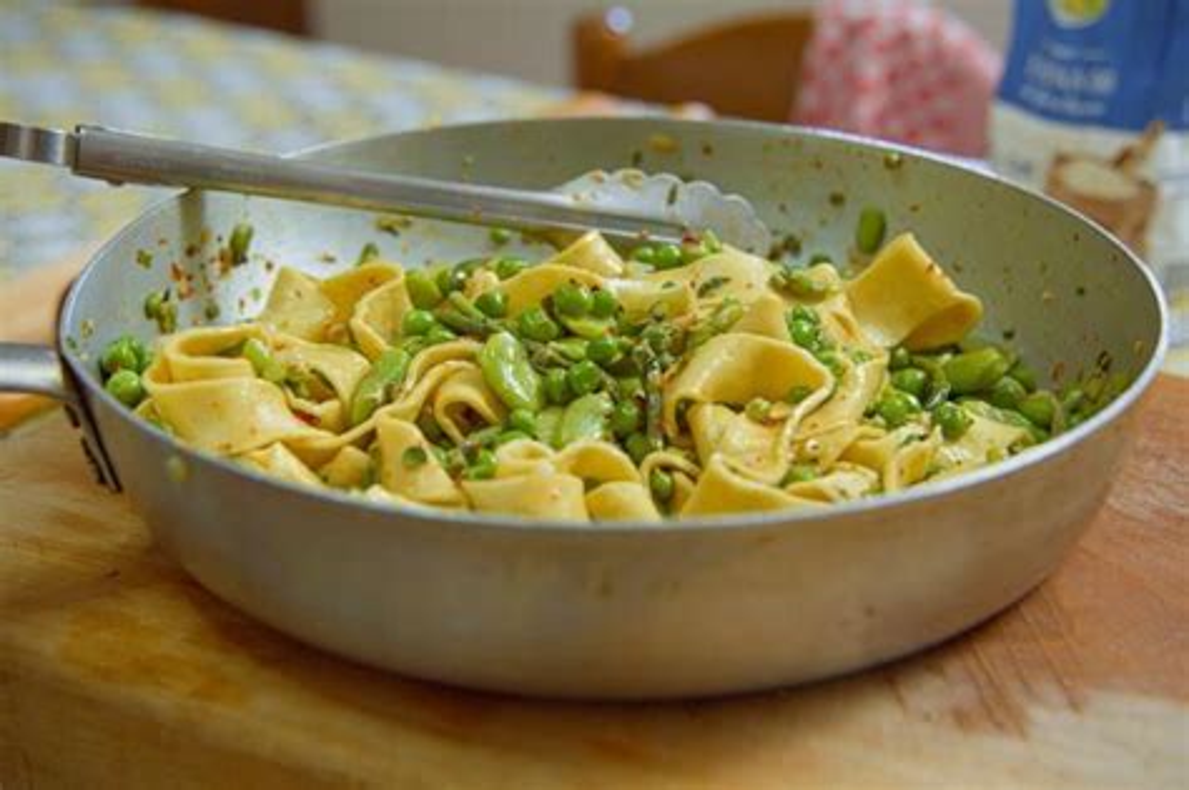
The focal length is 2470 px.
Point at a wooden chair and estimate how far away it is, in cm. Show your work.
Position in the image: (698, 63)
Edges: (573, 58), (798, 66)
Size in pixels = √((798 - 573)² + (66 - 58)²) = 225 px
True size ≈ 12.9 cm
Distance from the camera = focal length · true size / size in pixels = 2470 · 12.9 / 225 = 141.6 cm
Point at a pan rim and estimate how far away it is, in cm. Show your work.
Position in the image: (696, 522)
Edges: (79, 372), (1162, 357)
Size in pixels = √((1162 - 79)² + (372 - 357)²) = 1083 px
True size ≈ 30.2 cm
Distance from the camera = focal length · true size / size in pixels = 2470 · 30.2 / 1083 = 68.9 cm
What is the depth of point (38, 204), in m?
1.189
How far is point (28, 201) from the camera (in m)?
1.193
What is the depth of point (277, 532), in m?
0.703
